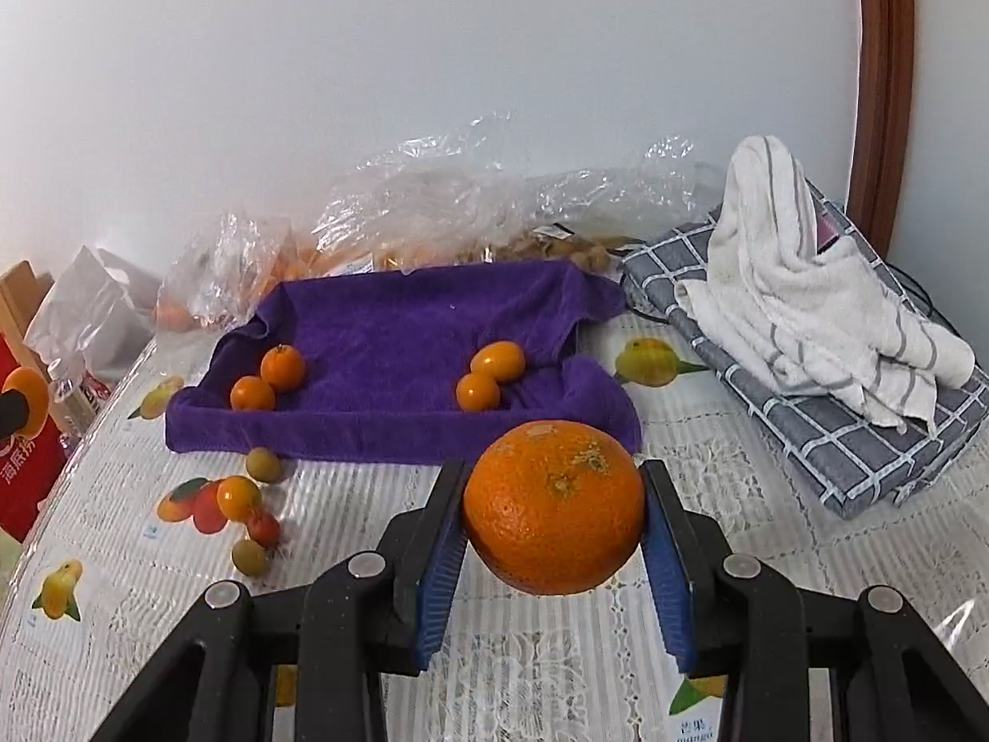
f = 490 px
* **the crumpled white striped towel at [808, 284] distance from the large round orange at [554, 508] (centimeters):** 29.4
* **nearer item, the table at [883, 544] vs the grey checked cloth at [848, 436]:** table
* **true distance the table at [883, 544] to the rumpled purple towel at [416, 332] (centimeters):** 41.5
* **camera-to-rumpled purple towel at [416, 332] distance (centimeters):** 44.7
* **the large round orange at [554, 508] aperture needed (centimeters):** 3.9
